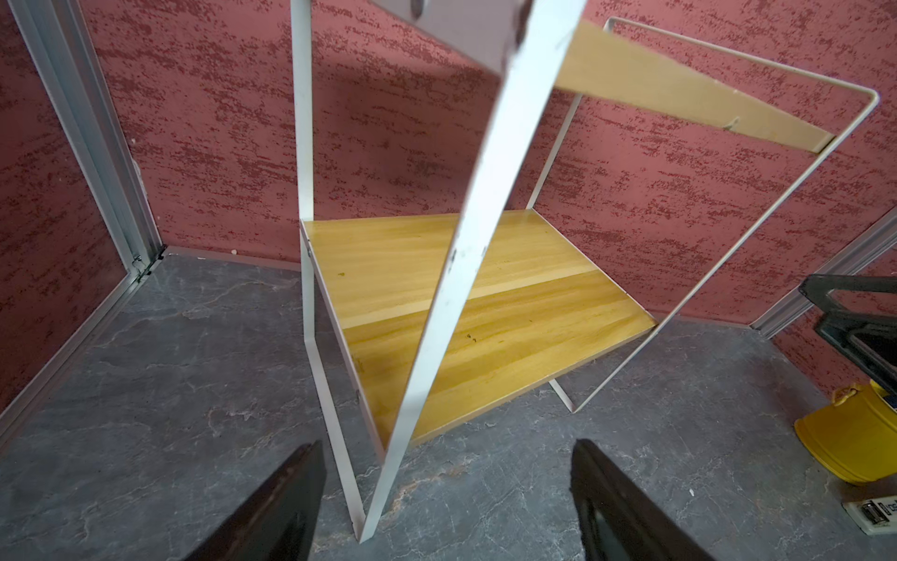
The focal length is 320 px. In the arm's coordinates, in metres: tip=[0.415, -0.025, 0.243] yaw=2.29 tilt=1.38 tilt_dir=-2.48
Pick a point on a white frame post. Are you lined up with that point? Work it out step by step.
White frame post: pixel (534, 59)
Spot straight below the gripper: below the picture
Offset right in the picture ≈ -0.005 m
Offset up in the picture ≈ 0.038 m
Picture right, in the arm's axes = (cos(yaw), sin(yaw)) = (cos(2.29), sin(2.29)) = (-0.659, 0.752)
Picture up, in the arm's axes = (-sin(yaw), cos(yaw)) = (-0.752, -0.659)
Move = offset right × picture right + offset up × picture up = -0.005 × (-0.659, 0.752) + 0.038 × (-0.752, -0.659) = (-0.025, -0.029) m
Goal = tip + move = (0.415, -0.025) + (-0.025, -0.029) = (0.390, -0.054) m
Length of the move = √((-0.025)² + (-0.029)²) = 0.038 m
Lined up (within 0.02 m)? 0.038 ≥ 0.02, so no
